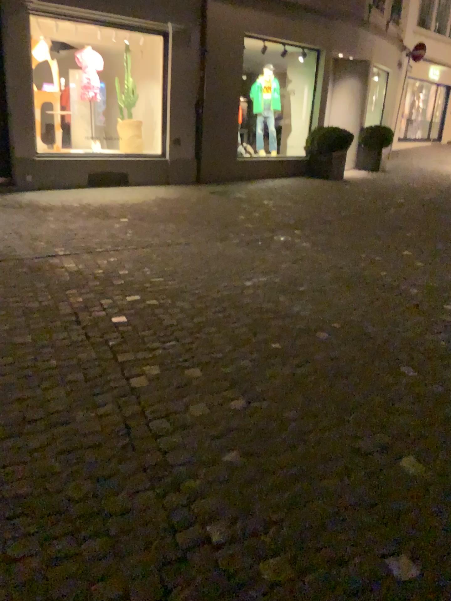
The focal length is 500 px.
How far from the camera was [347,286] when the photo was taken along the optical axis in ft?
13.7

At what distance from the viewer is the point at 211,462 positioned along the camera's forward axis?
2027mm

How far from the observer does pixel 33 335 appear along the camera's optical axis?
3020 mm

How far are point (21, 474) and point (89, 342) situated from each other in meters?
1.13

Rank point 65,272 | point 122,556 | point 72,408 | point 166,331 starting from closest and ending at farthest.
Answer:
1. point 122,556
2. point 72,408
3. point 166,331
4. point 65,272

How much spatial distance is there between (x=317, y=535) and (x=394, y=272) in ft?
11.0

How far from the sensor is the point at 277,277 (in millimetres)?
4289

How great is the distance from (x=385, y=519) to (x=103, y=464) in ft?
3.56

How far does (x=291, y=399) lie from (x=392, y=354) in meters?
0.89

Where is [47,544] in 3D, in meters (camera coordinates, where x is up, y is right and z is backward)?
(-0.81, -0.57, -1.61)

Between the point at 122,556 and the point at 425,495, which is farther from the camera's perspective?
the point at 425,495

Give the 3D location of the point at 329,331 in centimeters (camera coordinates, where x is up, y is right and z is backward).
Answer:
(-25, 69, -331)

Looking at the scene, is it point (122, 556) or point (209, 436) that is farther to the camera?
point (209, 436)

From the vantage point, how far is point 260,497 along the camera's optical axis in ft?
6.11

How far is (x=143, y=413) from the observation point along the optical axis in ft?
7.62

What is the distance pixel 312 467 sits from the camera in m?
2.04

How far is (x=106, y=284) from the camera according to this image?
3939 mm

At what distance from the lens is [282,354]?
295 cm

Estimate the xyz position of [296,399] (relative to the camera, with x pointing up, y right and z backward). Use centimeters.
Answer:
(-53, 36, -251)

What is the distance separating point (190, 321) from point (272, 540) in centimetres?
180

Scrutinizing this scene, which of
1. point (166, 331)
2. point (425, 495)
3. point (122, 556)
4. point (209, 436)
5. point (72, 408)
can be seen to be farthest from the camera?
point (166, 331)

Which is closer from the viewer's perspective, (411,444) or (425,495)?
(425,495)

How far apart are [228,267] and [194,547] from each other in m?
3.02
